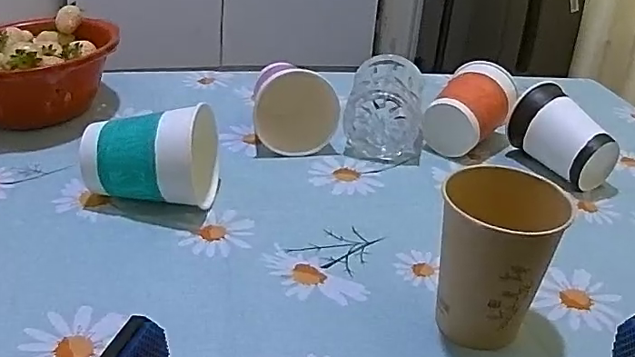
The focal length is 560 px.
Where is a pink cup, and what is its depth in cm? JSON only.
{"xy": [294, 110], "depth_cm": 47.0}
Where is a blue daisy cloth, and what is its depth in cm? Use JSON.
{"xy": [174, 285], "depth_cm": 31.6}
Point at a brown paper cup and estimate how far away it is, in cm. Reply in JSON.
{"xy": [499, 255], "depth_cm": 26.6}
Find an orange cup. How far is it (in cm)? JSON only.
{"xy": [470, 108], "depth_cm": 50.0}
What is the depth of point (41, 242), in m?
0.326
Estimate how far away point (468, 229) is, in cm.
26.6
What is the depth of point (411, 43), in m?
1.704
